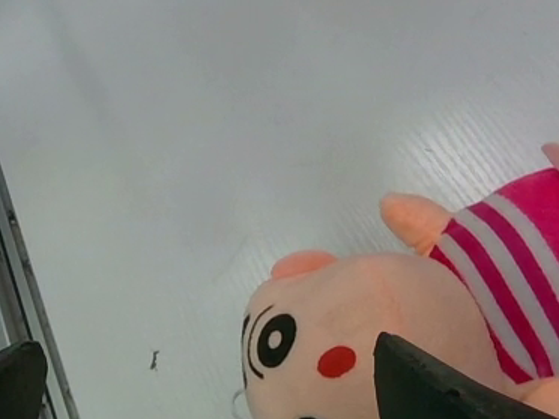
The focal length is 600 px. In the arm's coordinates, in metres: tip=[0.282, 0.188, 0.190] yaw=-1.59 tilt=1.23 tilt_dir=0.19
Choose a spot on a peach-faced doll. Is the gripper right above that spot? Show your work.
Peach-faced doll: at (338, 391)
Where the gripper would land: (320, 381)
Error right in the image ≈ 0.006 m
Error up in the image ≈ -0.004 m
Image right, in the arm's axes = (cos(yaw), sin(yaw)) = (cos(-1.59), sin(-1.59)) = (-0.019, -1.000)
Image up, in the arm's axes = (-sin(yaw), cos(yaw)) = (1.000, -0.019)
Move = error right × image right + error up × image up = 0.006 × (-0.019, -1.000) + (-0.004) × (1.000, -0.019) = (-0.004, -0.006) m
Target = tip + move = (0.282, 0.188) + (-0.004, -0.006) = (0.278, 0.182) m
Length of the move = √((-0.004)² + (-0.006)²) = 0.007 m
Lined up (within 0.02 m)? 0.007 < 0.02, so yes
